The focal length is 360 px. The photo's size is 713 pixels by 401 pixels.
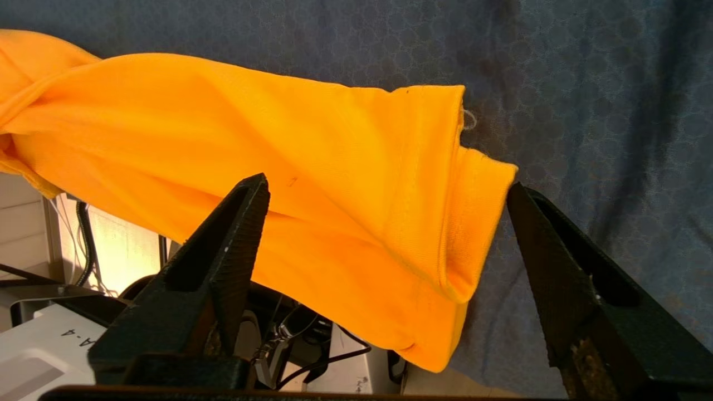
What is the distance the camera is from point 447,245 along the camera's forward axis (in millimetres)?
145

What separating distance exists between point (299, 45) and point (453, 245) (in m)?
0.124

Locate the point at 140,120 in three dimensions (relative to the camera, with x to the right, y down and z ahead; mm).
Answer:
(-130, -48, 212)

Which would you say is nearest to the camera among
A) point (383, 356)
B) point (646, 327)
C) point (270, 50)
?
point (646, 327)

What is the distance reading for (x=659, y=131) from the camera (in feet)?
0.419

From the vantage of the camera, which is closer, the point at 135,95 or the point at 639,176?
the point at 639,176

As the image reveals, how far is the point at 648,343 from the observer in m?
0.064

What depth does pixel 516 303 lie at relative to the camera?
0.589 ft

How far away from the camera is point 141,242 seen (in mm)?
1287

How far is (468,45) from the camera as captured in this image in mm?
149

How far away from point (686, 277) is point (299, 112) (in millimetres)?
178

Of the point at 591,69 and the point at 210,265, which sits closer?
the point at 210,265

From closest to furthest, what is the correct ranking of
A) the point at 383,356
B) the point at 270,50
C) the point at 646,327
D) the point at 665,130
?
the point at 646,327
the point at 665,130
the point at 270,50
the point at 383,356

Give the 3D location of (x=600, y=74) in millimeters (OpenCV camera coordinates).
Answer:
(93, -48, 138)

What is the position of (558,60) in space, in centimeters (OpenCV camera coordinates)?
(7.6, -5.4, 13.8)

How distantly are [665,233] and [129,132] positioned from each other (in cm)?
27.6

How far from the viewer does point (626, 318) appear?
0.070m

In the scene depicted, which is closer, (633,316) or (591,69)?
(633,316)

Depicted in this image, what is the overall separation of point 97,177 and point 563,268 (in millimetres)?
310

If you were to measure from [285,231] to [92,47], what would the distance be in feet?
0.619

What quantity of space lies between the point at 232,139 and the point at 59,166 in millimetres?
207

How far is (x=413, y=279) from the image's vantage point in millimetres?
184

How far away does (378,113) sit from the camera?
158 mm
